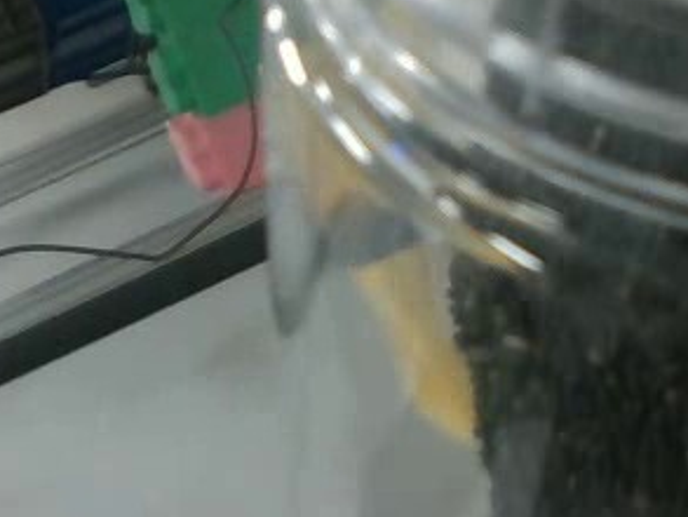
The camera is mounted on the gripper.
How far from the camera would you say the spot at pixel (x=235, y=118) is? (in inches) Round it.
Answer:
93 in.
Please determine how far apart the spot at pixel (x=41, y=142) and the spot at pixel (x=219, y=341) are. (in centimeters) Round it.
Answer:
199 cm.
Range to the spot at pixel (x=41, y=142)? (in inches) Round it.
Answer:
147 in.
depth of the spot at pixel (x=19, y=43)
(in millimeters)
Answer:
2701 mm.
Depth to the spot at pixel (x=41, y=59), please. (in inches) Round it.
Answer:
108 in.
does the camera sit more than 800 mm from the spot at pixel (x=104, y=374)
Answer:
Yep.
